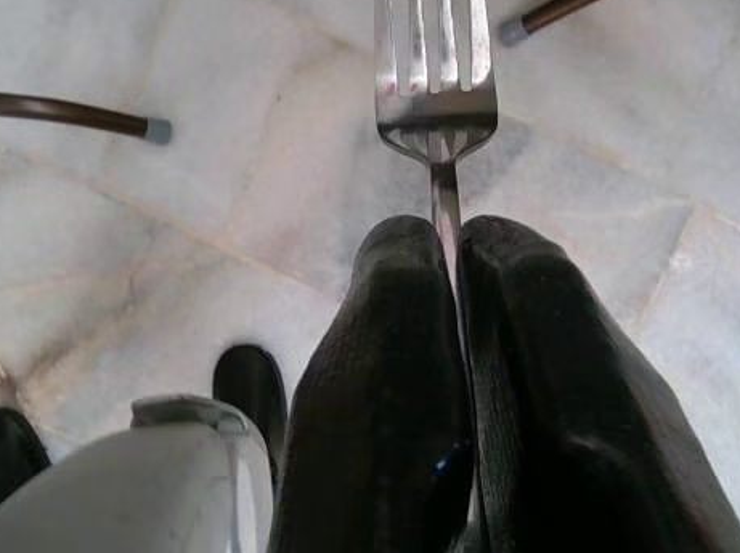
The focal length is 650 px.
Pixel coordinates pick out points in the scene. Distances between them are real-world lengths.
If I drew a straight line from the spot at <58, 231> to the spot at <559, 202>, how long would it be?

21.1 inches

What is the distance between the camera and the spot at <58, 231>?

26.6 inches

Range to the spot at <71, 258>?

26.5 inches

